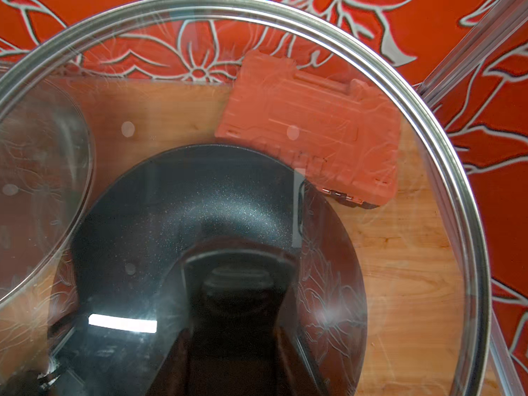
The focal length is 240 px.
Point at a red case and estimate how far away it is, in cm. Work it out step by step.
Location: (308, 131)
Edge pixels: (231, 92), (397, 157)
Span in the image = √((397 - 231)² + (157 - 92)²) = 178 px
Real span ≈ 26.4 cm
Distance = focal length · real span / span in the image = 240 · 26.4 / 178 = 35.6 cm
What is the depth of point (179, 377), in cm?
7.0
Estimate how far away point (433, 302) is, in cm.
33.3
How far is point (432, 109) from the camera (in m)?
0.492
